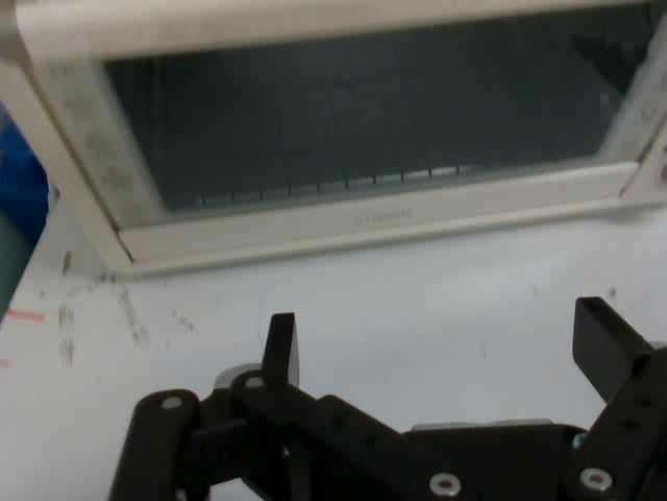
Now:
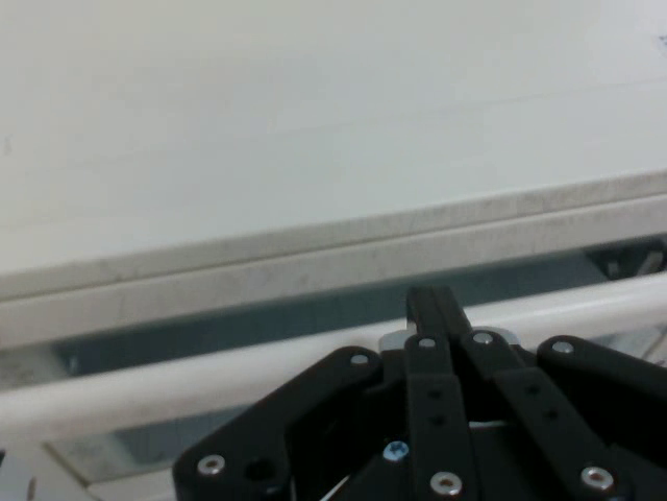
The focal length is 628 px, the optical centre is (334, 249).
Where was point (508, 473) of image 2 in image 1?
on the gripper
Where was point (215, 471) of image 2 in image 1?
on the gripper
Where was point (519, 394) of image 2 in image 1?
on the gripper
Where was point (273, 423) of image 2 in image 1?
on the gripper
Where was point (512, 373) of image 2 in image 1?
on the gripper
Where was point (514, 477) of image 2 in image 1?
on the gripper
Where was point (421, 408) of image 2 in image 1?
on the gripper
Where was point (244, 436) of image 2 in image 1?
on the gripper
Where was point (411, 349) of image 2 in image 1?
on the gripper
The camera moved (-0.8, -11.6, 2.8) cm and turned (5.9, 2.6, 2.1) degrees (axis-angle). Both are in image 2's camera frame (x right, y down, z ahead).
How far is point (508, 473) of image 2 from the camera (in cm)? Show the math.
Same point in image 1: it moves with the camera, so can't triangulate
Depth ~ 10.5 cm
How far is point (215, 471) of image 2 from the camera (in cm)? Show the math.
Same point in image 1: it moves with the camera, so can't triangulate
Depth ~ 10.4 cm
